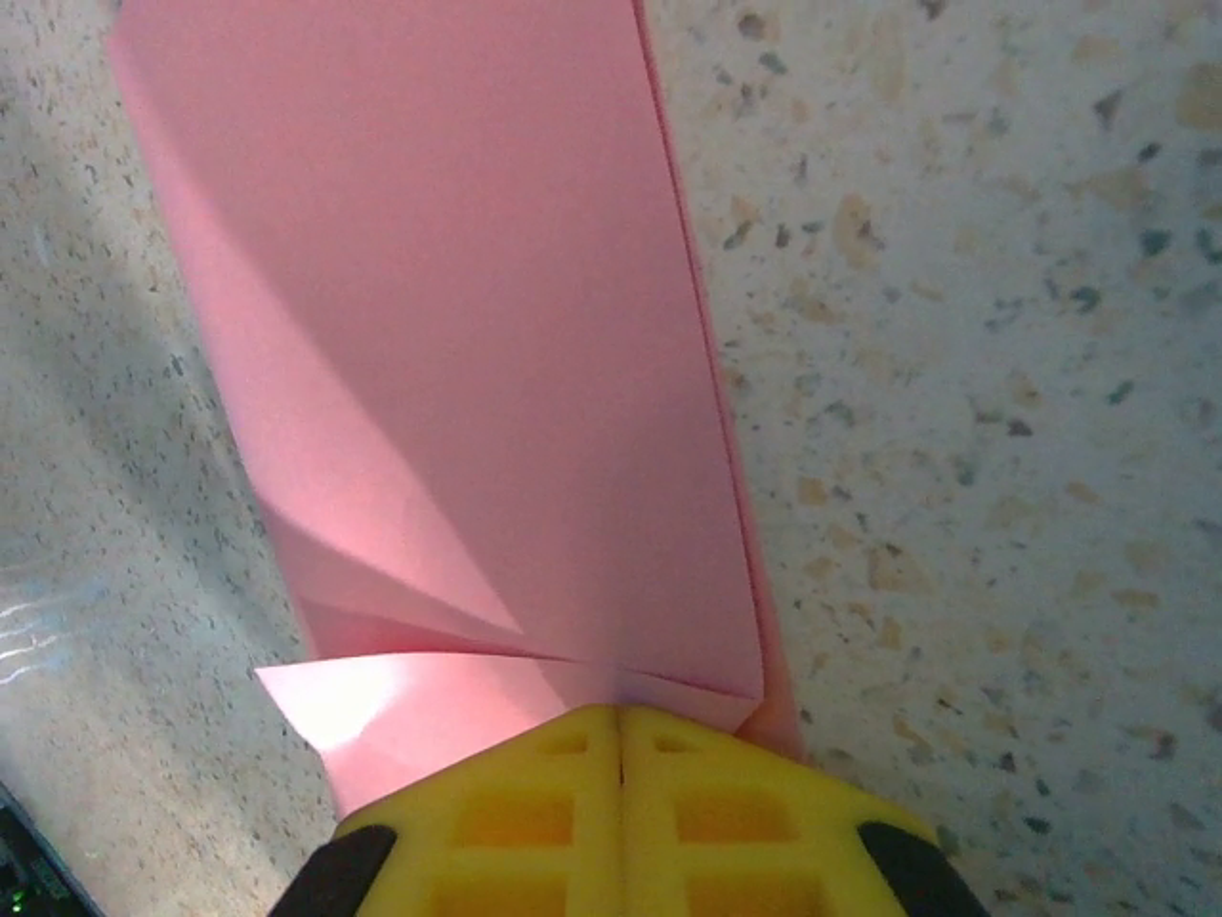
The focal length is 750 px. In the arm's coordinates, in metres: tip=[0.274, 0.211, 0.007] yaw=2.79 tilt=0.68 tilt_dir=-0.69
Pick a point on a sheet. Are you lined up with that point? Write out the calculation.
Sheet: at (480, 344)
Spot straight below the gripper: (629, 740)
Error right in the image ≈ -0.020 m
Error up in the image ≈ 0.049 m
Image right, in the arm's axes = (cos(yaw), sin(yaw)) = (cos(2.79), sin(2.79)) = (-0.939, 0.344)
Image up, in the arm's axes = (-sin(yaw), cos(yaw)) = (-0.344, -0.939)
Move = error right × image right + error up × image up = -0.020 × (-0.939, 0.344) + 0.049 × (-0.344, -0.939) = (0.002, -0.053) m
Target = tip + move = (0.274, 0.211) + (0.002, -0.053) = (0.276, 0.158) m
Length of the move = √(0.002² + (-0.053)²) = 0.053 m
Lined up (within 0.02 m)? 0.053 ≥ 0.02, so no
